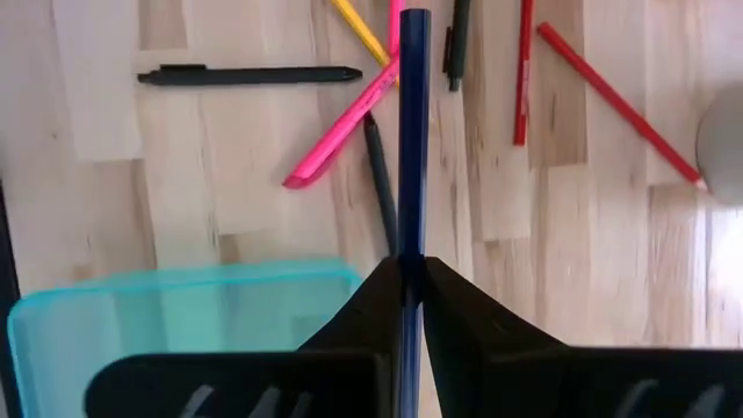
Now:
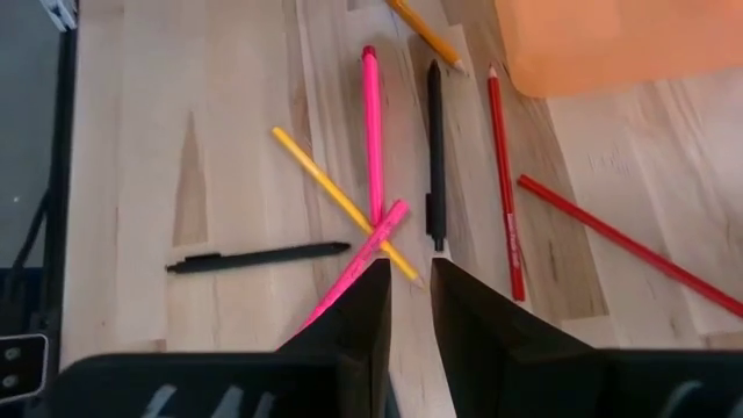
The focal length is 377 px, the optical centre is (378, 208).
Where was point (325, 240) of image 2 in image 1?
[334, 64]
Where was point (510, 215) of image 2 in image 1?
[526, 61]
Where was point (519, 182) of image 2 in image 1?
[539, 30]
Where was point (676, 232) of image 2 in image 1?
[656, 97]
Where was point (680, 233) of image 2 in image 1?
[659, 99]
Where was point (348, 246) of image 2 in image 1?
[360, 75]
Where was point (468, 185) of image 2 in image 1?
[489, 24]
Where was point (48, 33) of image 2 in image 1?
out of view
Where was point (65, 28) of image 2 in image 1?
out of view
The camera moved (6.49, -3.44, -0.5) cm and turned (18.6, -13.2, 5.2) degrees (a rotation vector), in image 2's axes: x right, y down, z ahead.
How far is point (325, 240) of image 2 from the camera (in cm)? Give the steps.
Same point in image 1: (334, 64)
Lens distortion: small
With the camera's turn undone = (334, 64) rotated by (-18.6, 13.2, -5.2) degrees = (415, 194)
Shift in x = 415 - 325 = 90 px
Pixels from centre = 415 - 378 = 37 px
Depth = (focal length × move right - pixels from centre × move ahead) / shift = (377 × 6.49 - 37 × (-0.5)) / 90 = (2446.73 - (-18.5)) / 90 = 2465.23 / 90 = 27.4 cm
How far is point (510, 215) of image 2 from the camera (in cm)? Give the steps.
Same point in image 1: (526, 61)
Lens distortion: small
With the camera's turn undone = (526, 61) rotated by (-18.6, 13.2, -5.2) degrees = (612, 164)
Shift in x = 612 - 510 = 102 px
Pixels from centre = 612 - 378 = 234 px
Depth = (focal length × move right - pixels from centre × move ahead) / shift = (377 × 6.49 - 234 × (-0.5)) / 102 = (2446.73 - (-117)) / 102 = 2563.73 / 102 = 25.1 cm
